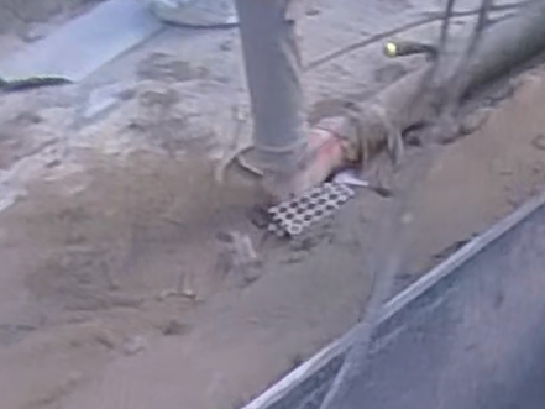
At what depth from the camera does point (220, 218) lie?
1.608 m

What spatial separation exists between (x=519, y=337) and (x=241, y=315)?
0.739ft

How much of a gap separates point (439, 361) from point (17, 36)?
201.9 cm

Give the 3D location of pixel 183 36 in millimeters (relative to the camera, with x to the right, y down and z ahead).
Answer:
(-230, -438, 2325)

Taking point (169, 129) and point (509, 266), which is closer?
point (509, 266)

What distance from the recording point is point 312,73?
2004mm

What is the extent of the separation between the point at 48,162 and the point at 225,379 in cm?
145.5

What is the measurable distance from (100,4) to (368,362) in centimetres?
211.9

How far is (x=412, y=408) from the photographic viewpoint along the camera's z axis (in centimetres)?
56.7

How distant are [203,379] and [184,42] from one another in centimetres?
187.9

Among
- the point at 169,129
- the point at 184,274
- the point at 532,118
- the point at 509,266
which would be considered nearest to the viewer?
the point at 509,266

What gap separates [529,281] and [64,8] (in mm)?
2027

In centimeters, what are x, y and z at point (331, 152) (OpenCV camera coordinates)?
(10.5, -8.9, 152.1)

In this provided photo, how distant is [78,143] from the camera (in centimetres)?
192.8

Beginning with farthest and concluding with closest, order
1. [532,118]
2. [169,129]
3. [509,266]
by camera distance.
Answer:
[169,129] > [532,118] > [509,266]

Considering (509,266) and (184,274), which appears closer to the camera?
(509,266)

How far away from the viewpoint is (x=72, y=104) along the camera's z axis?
2.129 meters

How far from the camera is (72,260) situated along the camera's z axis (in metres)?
1.576

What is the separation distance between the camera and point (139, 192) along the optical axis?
1747 millimetres

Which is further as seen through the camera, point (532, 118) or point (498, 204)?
point (532, 118)

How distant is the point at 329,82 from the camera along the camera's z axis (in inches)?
78.05

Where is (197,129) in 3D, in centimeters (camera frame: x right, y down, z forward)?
(-16.2, -16.3, 192.2)

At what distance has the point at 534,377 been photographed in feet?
2.252
